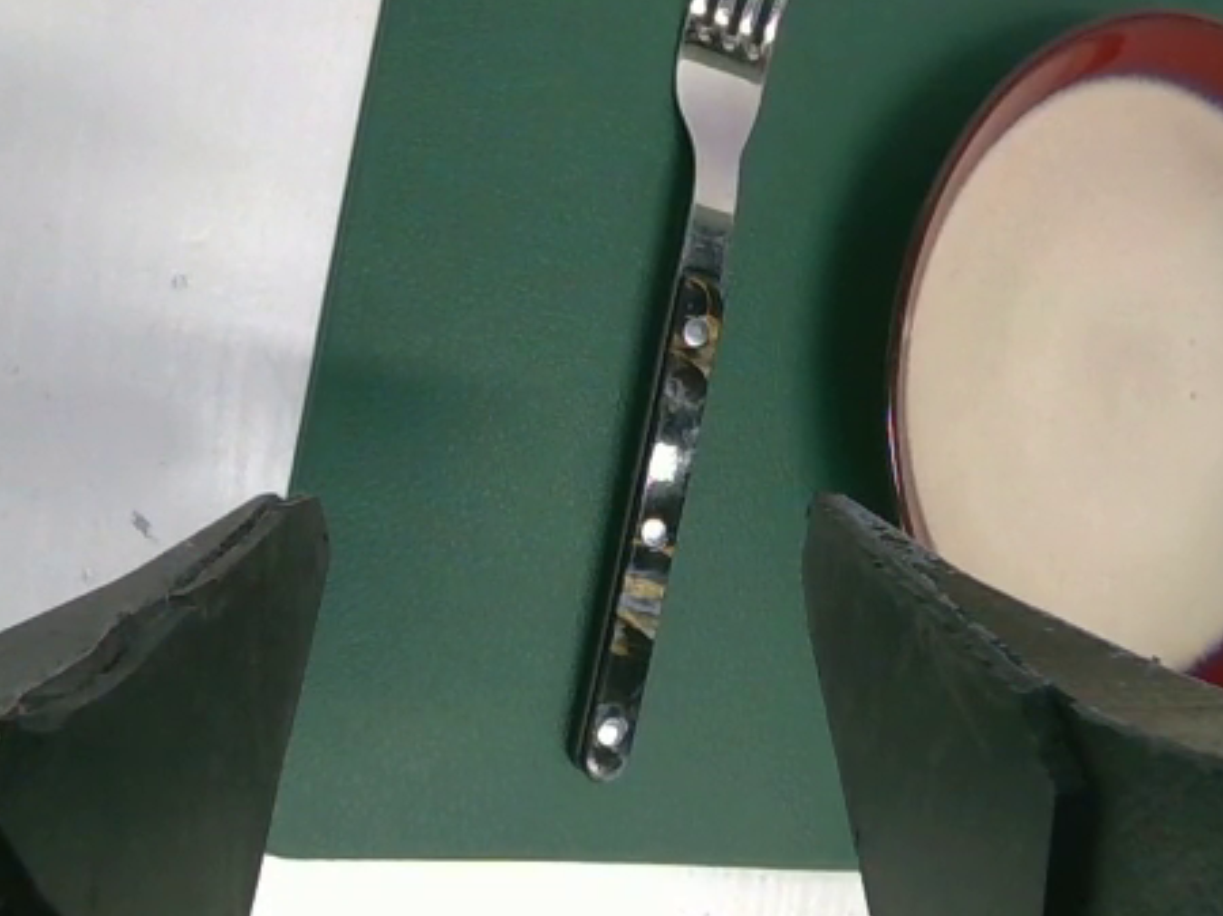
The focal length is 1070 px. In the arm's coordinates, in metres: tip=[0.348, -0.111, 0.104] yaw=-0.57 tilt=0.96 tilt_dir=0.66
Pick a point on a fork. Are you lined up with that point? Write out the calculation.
Fork: pixel (727, 39)
Going straight down, the gripper lands at: (389, 476)
Error right in the image ~ 0.076 m
Error up in the image ~ 0.101 m
Image right, in the arm's axes = (cos(yaw), sin(yaw)) = (cos(-0.57), sin(-0.57)) = (0.842, -0.540)
Image up, in the arm's axes = (-sin(yaw), cos(yaw)) = (0.540, 0.842)
Move = error right * image right + error up * image up = 0.076 * (0.842, -0.540) + 0.101 * (0.540, 0.842) = (0.119, 0.044) m
Target = tip + move = (0.348, -0.111) + (0.119, 0.044) = (0.467, -0.067) m
Distance to move = sqrt(0.119**2 + 0.044**2) = 0.127 m
Lined up (within 0.02 m)? 0.127 >= 0.02, so no
